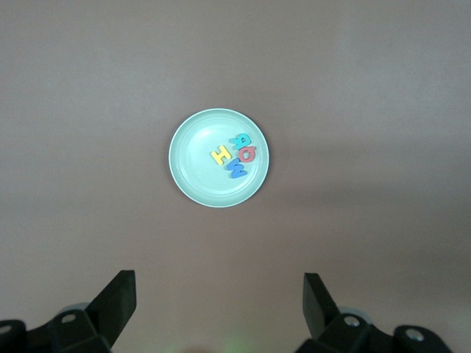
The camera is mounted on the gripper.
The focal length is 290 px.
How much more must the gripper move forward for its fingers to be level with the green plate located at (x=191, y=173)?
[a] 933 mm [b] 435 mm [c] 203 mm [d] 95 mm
b
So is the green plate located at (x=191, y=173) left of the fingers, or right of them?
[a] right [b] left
b
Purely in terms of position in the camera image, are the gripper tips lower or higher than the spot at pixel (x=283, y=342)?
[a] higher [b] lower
a
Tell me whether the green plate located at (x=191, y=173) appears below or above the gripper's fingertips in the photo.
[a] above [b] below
a
